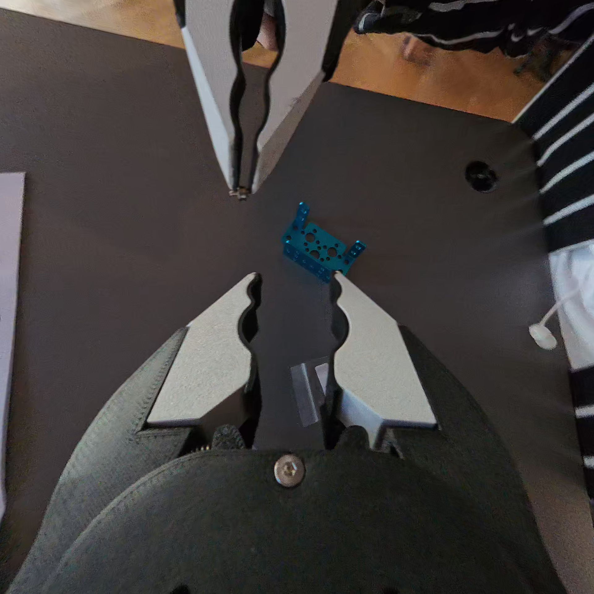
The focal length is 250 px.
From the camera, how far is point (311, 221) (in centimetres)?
20.5

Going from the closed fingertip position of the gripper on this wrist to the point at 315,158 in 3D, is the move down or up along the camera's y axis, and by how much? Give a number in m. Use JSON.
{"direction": "up", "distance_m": 0.107}

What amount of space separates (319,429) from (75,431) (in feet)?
0.493

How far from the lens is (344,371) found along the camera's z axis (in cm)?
7.5

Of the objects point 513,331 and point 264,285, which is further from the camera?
point 513,331

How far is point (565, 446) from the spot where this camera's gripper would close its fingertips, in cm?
25.4

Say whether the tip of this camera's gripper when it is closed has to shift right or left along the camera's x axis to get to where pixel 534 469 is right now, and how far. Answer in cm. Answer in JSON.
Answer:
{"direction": "right", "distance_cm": 18.0}

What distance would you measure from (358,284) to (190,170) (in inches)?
6.36

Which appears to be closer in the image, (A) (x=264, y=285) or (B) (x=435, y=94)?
(A) (x=264, y=285)

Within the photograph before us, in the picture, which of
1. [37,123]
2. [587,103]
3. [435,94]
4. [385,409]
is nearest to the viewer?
[385,409]

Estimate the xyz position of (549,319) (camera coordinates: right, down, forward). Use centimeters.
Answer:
(22.2, 2.0, 21.9)

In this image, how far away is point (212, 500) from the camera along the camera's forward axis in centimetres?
4.6

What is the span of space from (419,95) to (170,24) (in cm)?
163.2

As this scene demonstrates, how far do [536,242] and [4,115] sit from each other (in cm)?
45.5

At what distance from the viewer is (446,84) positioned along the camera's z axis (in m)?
1.746

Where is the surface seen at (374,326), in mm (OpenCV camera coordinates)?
(29, 11, 93)

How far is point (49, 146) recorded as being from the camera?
18.5 centimetres

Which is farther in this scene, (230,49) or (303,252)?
(303,252)

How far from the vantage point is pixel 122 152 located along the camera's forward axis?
0.634 ft

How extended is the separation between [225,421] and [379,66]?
2.362 meters

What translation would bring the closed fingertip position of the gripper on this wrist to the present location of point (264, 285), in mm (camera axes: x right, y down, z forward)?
(-24, 6, 35)

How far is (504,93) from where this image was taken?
181.5 cm

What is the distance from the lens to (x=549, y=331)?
20.7 centimetres

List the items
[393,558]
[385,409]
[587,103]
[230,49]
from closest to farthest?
[393,558]
[385,409]
[230,49]
[587,103]

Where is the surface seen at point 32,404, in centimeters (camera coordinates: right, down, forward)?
(-15.8, 6.4, 14.9)

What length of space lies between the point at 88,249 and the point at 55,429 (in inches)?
4.53

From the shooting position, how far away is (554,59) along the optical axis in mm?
1808
